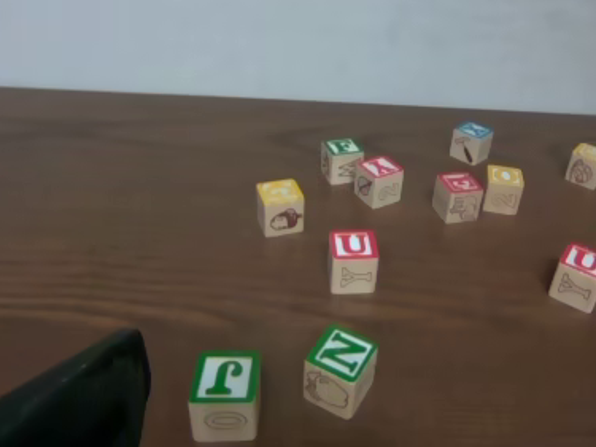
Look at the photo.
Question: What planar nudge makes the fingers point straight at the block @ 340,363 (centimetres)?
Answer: 1.4cm left / 12.7cm down

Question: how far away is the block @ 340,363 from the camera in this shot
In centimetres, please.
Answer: approx. 26.0cm

